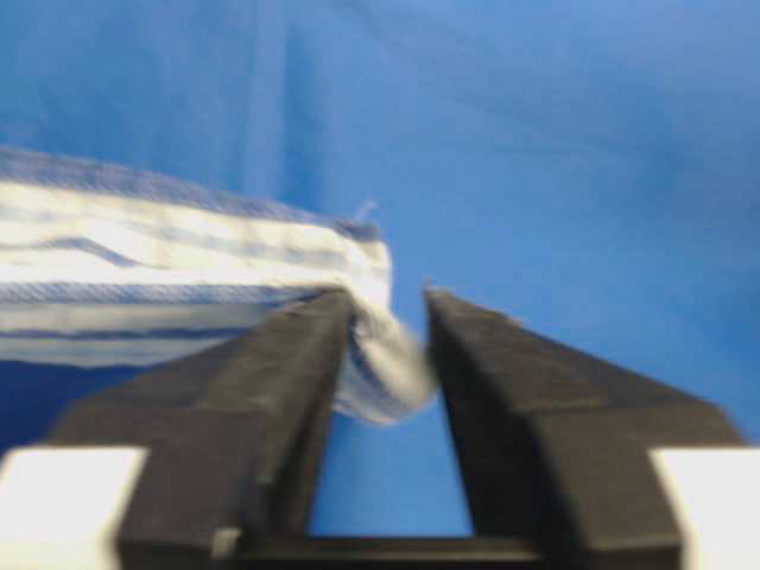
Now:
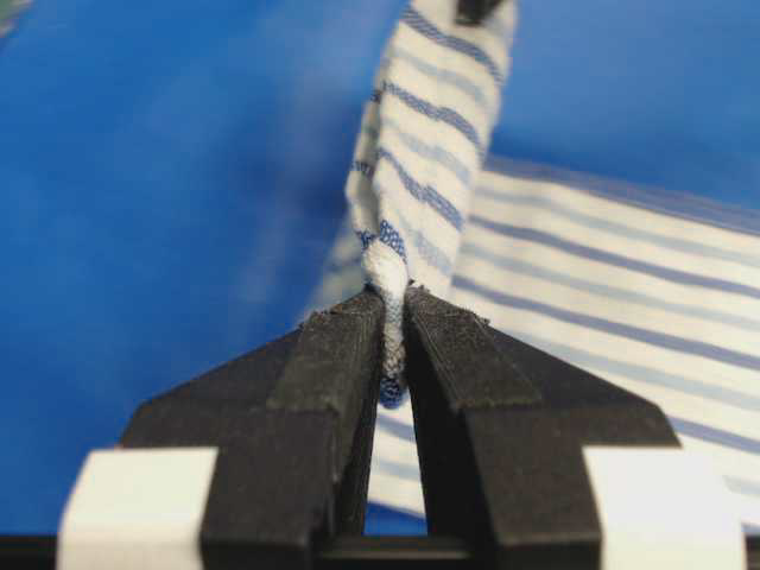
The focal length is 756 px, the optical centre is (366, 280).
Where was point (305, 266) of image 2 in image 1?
out of view
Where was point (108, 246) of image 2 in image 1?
out of view
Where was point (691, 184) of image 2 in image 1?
out of view
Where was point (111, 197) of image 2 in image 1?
out of view
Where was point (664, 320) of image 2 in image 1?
out of view
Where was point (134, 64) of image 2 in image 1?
out of view
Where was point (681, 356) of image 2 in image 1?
out of view
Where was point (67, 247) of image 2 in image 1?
out of view
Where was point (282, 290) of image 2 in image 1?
out of view
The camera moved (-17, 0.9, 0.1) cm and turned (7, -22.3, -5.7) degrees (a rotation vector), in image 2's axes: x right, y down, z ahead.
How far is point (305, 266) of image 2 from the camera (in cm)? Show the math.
In image 1: out of view, so can't triangulate
Estimated depth ≈ 26.8 cm
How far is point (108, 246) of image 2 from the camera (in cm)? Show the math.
In image 1: out of view, so can't triangulate
Estimated depth ≈ 27.6 cm
